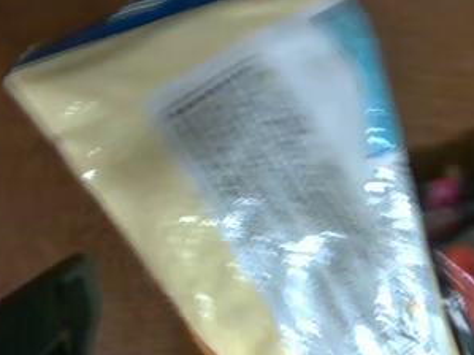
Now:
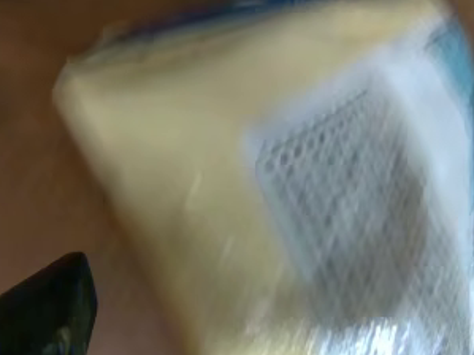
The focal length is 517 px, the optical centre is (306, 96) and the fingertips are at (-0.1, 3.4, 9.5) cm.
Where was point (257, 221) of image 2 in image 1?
[171, 167]
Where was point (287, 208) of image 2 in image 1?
[195, 156]
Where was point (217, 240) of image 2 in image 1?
[142, 183]
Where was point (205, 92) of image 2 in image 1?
[113, 74]
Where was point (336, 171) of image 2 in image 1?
[233, 126]
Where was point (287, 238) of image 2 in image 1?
[201, 178]
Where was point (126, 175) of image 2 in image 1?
[64, 140]
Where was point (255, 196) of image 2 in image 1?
[166, 149]
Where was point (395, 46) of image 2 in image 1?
[280, 26]
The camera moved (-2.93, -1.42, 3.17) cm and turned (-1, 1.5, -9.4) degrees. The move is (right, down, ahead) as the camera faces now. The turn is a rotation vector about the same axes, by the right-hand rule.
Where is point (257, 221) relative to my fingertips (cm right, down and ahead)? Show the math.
Same point in image 1: (171, 167)
Lens distortion: small
With the camera's turn undone = (171, 167) rotated by (1, -1.5, 9.4) degrees = (148, 134)
Parallax in x = 148 - 257 = -109 px
Pixels from centre = 148 - 306 = -158 px
Depth = (focal length * move right - pixels from centre * move ahead) / parallax = (517 * (-2.93) - (-158) * 3.17) / (-109) = (-1514.81 - (-500.86)) / (-109) = -1013.95 / (-109) = 9.3 cm
Right of the camera = (x - centre x) * depth / focal length = (257 - 306) * 9.3 / 517 = -0.9 cm
Down from the camera = (y - centre y) * depth / focal length = (221 - 96) * 9.3 / 517 = 2.2 cm
From the fingertips = (right, down, depth) - fingertips = (-0.9, 2.2, 9.3) - (-0.1, 3.4, 9.5) = (-0.8, -1.2, -0.2) cm
Between the fingers? maybe
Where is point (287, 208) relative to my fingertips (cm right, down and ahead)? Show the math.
Same point in image 1: (195, 156)
Lens distortion: small
With the camera's turn undone = (195, 156) rotated by (1, -1.5, 9.4) degrees = (173, 127)
Parallax in x = 173 - 287 = -114 px
Pixels from centre = 173 - 306 = -133 px
Depth = (focal length * move right - pixels from centre * move ahead) / parallax = (517 * (-2.93) - (-133) * 3.17) / (-114) = (-1514.81 - (-421.61)) / (-114) = -1093.2 / (-114) = 9.6 cm
Right of the camera = (x - centre x) * depth / focal length = (287 - 306) * 9.6 / 517 = -0.4 cm
Down from the camera = (y - centre y) * depth / focal length = (208 - 96) * 9.6 / 517 = 2.1 cm
From the fingertips = (right, down, depth) - fingertips = (-0.4, 2.1, 9.6) - (-0.1, 3.4, 9.5) = (-0.3, -1.3, 0.1) cm
Between the fingers? maybe
